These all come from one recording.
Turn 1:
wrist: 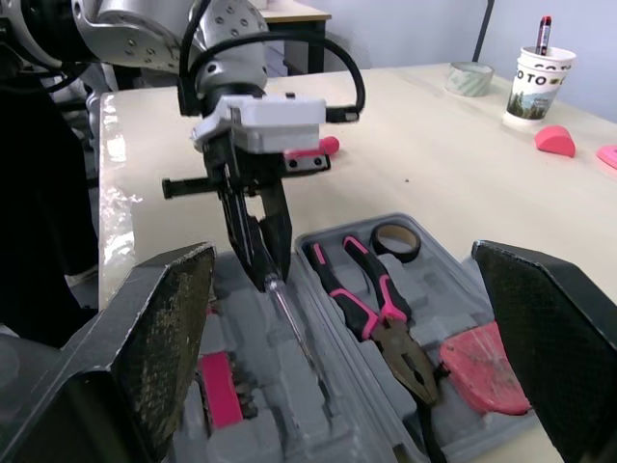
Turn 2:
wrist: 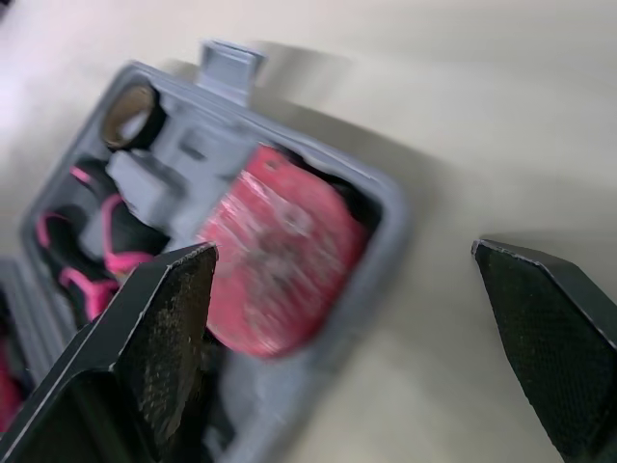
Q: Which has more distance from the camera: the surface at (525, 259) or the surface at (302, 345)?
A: surface at (302, 345)
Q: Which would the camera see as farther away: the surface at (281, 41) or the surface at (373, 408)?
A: surface at (281, 41)
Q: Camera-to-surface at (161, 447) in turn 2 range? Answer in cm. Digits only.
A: 6.6
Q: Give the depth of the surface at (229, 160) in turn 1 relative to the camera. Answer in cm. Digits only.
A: 23.3
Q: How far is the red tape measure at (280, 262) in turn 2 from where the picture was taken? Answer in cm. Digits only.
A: 10.8
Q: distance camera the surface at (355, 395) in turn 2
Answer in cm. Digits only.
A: 9.6
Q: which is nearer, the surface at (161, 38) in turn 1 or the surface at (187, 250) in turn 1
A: surface at (187, 250) in turn 1
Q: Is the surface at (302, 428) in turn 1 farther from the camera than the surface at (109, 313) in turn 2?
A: Yes.
